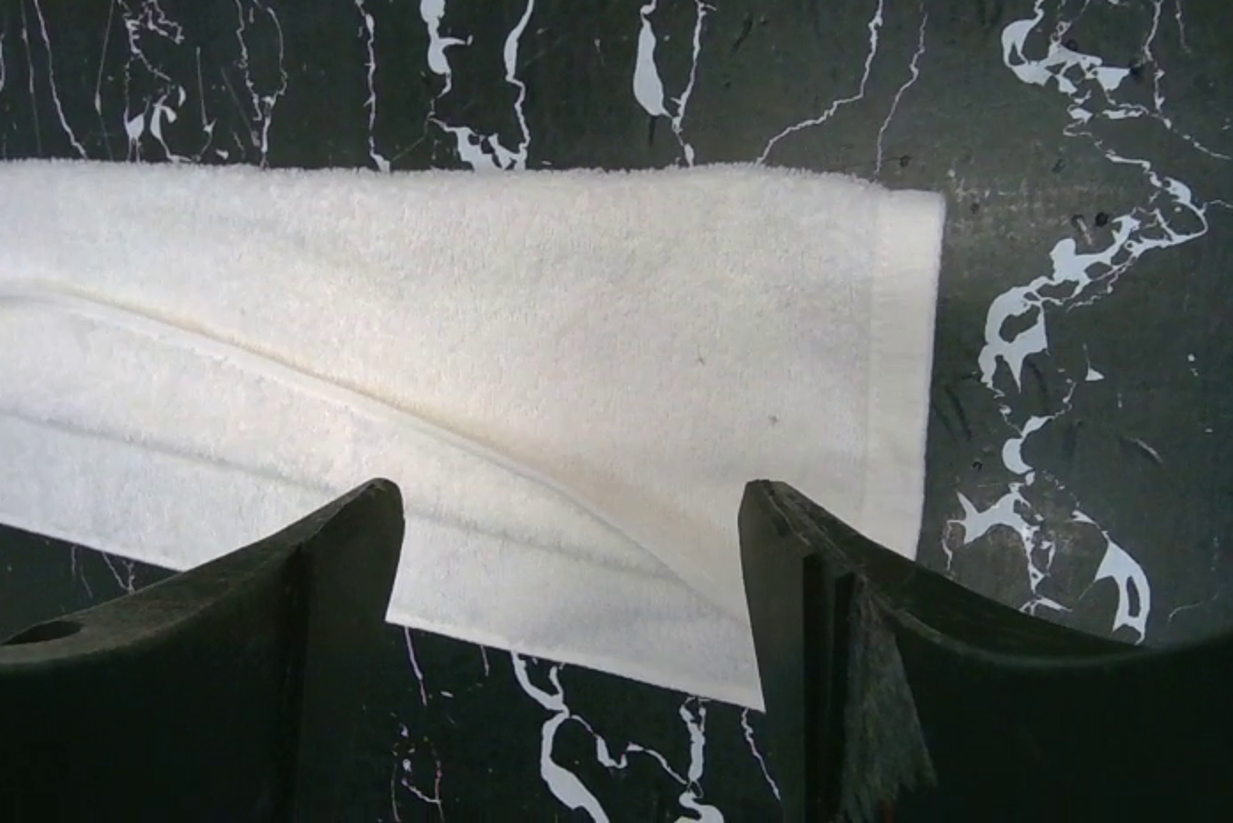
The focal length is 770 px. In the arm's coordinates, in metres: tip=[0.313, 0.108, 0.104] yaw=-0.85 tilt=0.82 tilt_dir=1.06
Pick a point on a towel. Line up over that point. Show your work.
Towel: at (181, 344)
Going straight down, the gripper lands at: (677, 430)
Error right in the image ~ -0.189 m
Error up in the image ~ 0.024 m
Image right, in the arm's axes = (cos(yaw), sin(yaw)) = (cos(-0.85), sin(-0.85)) = (0.660, -0.751)
Image up, in the arm's axes = (-sin(yaw), cos(yaw)) = (0.751, 0.660)
Move = error right * image right + error up * image up = -0.189 * (0.660, -0.751) + 0.024 * (0.751, 0.660) = (-0.107, 0.158) m
New position = tip + move = (0.313, 0.108) + (-0.107, 0.158) = (0.206, 0.266) m
Length of the move = sqrt((-0.107)**2 + 0.158**2) = 0.191 m
Lined up already (within 0.02 m)? 0.191 >= 0.02, so no
